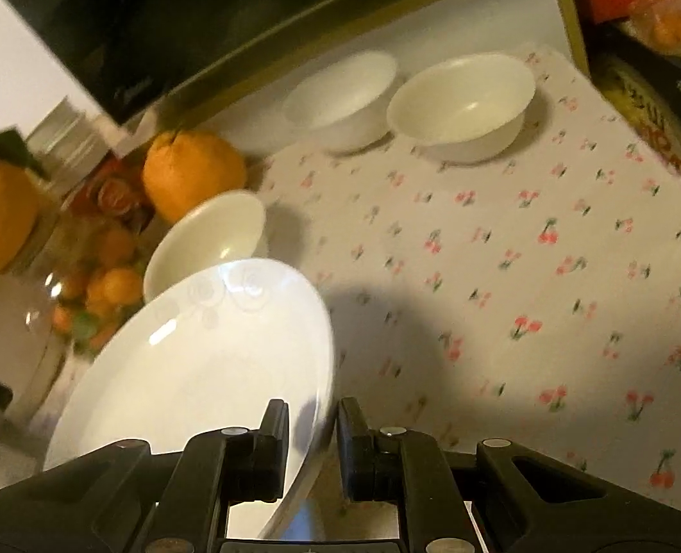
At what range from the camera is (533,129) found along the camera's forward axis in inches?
13.00

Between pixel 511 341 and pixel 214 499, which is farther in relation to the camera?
pixel 511 341

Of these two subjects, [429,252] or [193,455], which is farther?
[429,252]

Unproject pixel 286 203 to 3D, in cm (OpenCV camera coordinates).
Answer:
(-4.6, -6.4, 41.3)

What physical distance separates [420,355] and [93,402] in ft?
0.575

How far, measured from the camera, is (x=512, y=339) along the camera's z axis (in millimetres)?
242

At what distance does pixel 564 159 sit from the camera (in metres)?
0.297

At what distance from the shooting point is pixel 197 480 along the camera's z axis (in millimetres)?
73

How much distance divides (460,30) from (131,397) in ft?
1.416

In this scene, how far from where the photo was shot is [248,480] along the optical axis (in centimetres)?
9.1

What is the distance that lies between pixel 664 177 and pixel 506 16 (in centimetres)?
26.1

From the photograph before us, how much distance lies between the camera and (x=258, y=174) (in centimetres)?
46.7

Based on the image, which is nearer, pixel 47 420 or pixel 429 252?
pixel 429 252

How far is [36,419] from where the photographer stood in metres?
0.396

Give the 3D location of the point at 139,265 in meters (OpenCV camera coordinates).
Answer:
(-0.183, -0.011, 0.411)

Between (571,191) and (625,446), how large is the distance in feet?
0.542

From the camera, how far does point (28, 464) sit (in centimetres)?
31.1
